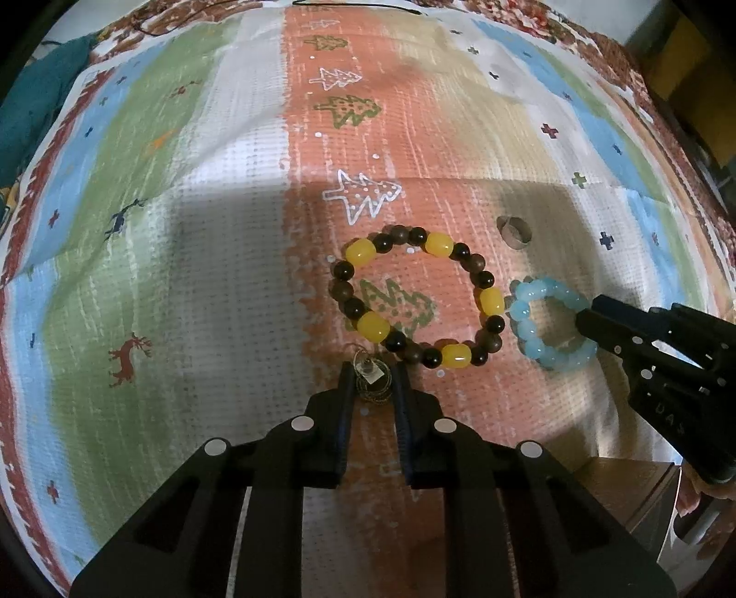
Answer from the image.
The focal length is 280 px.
Seen from the camera, the surface at (509, 158) lies further off than the surface at (387, 236) by about 3.4 centimeters.
Between the surface at (148, 389) and the surface at (483, 80), the one lying at greater depth is the surface at (483, 80).
The Euclidean distance from the surface at (561, 384) to the surface at (148, 389) measures 22.0 centimeters.
The distance separating the surface at (387, 236) and the surface at (390, 502) is roughly 12.6 centimeters.
The camera is separated from the surface at (390, 502) by 10.4 centimeters.
The surface at (197, 368) appears at a camera distance of 10.9 centimeters.
The distance from the camera to the surface at (561, 384) comes out to 13.2 centimeters.
